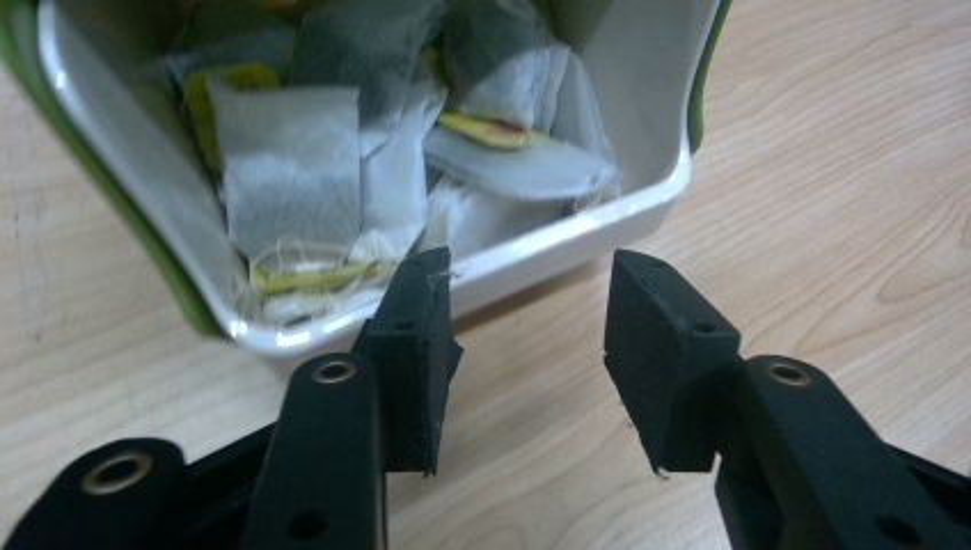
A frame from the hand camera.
narrower than 0.6 inches, the tea bag located at (285, 129)? Reply YES or NO.
NO.
What's the z-distance of the tea bag located at (285, 129) from the camera in inches? Just the number.
5.6
